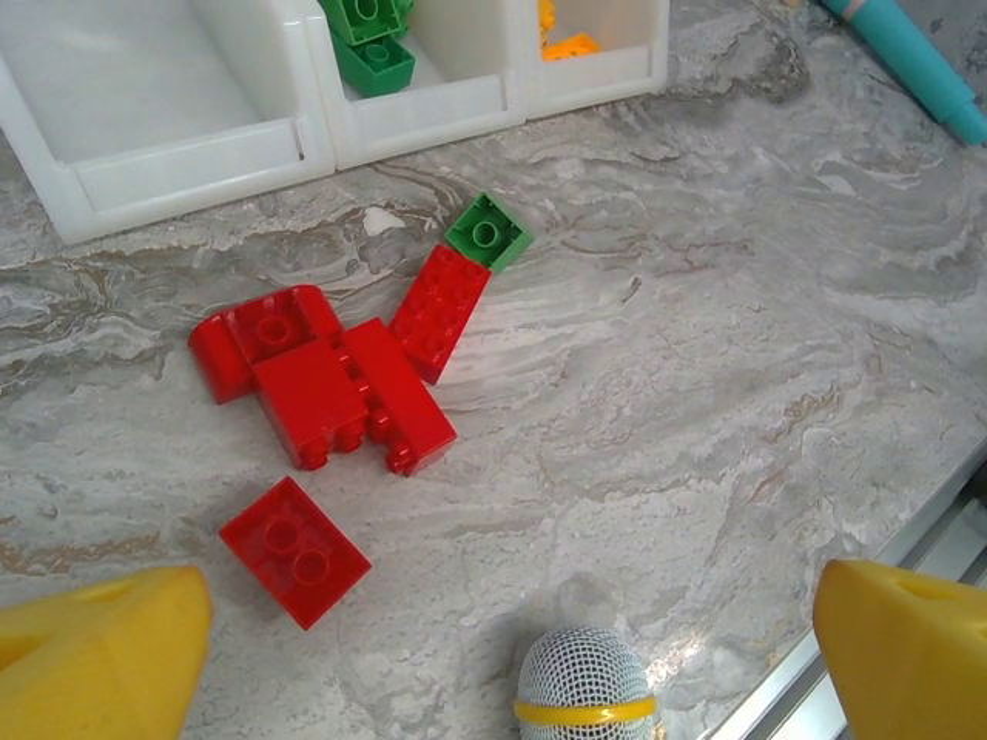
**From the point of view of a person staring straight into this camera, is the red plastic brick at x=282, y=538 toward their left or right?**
Right.

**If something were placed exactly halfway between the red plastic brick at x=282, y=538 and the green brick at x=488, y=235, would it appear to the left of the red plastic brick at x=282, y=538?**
No.

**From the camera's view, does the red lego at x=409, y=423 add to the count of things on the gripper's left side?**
Yes.

